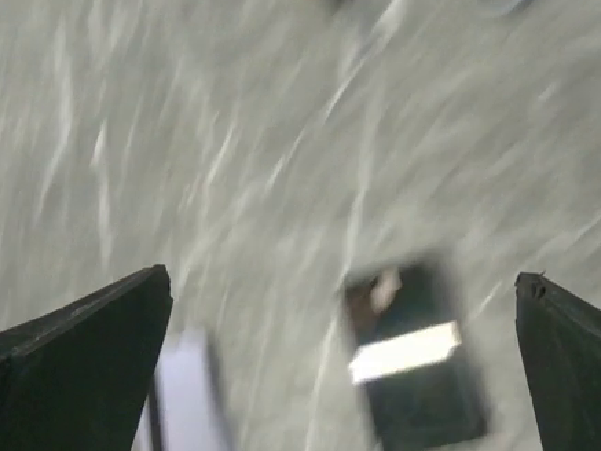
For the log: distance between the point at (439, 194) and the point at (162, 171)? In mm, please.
roughly 194 mm
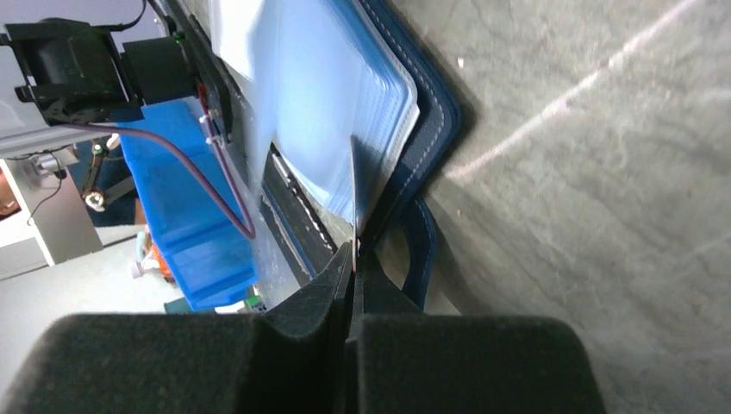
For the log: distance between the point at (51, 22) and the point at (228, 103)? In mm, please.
roughly 157 mm
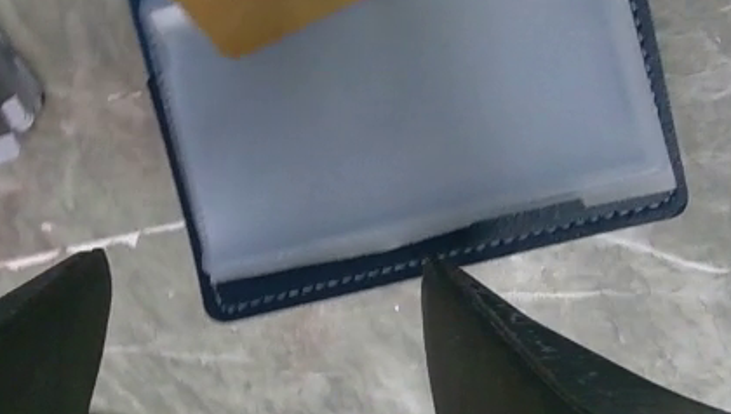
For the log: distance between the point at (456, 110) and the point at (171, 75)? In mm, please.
roughly 64 mm
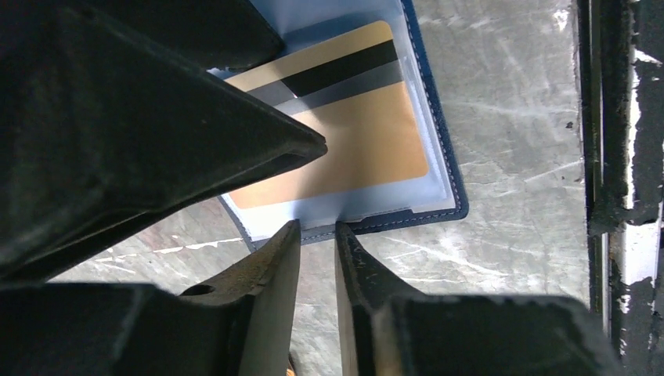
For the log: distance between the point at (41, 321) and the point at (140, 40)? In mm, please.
roughly 35 mm
